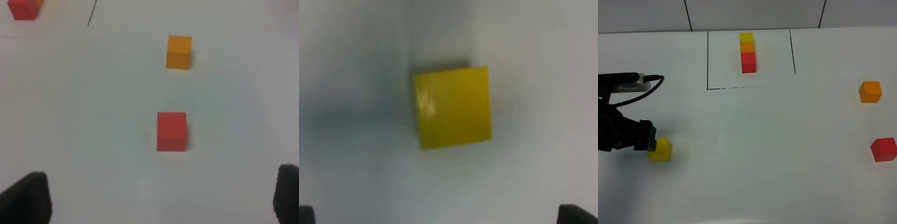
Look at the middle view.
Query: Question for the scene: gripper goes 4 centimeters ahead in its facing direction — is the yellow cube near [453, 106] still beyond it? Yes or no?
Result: yes
